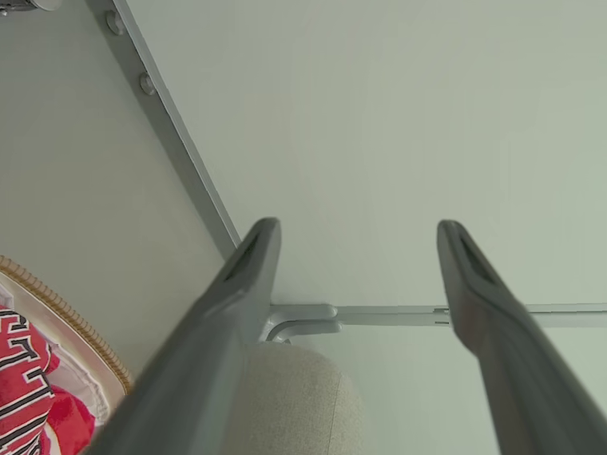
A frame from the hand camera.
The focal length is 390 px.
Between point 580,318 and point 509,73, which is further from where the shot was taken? Point 580,318
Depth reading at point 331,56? Around 53.7 cm
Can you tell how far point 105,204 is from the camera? Around 61.9 cm
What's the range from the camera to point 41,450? Around 34.5 cm
